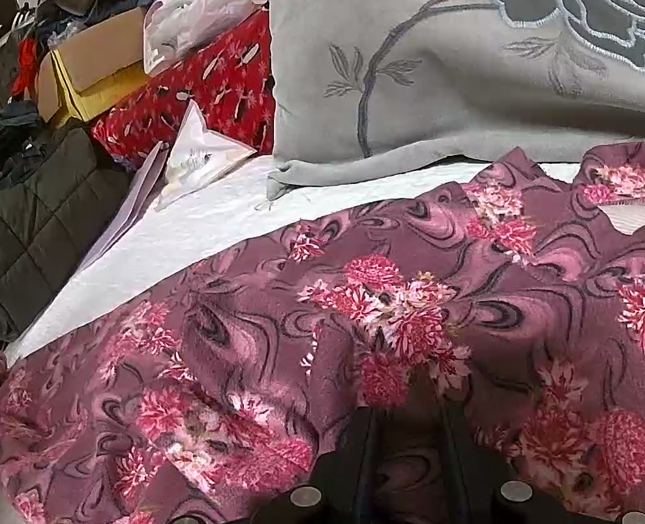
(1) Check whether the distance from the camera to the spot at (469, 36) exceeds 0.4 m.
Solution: No
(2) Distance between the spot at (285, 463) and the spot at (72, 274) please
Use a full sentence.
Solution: The distance from the spot at (285, 463) to the spot at (72, 274) is 0.520 m.
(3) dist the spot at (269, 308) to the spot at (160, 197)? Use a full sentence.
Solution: A straight line from the spot at (269, 308) to the spot at (160, 197) would be 0.451 m long.
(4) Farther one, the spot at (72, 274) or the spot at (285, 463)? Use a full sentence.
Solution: Checking the spot at (72, 274) against the spot at (285, 463), the farther from the camera turns out to be the spot at (72, 274).
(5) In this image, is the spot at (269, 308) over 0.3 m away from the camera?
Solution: No
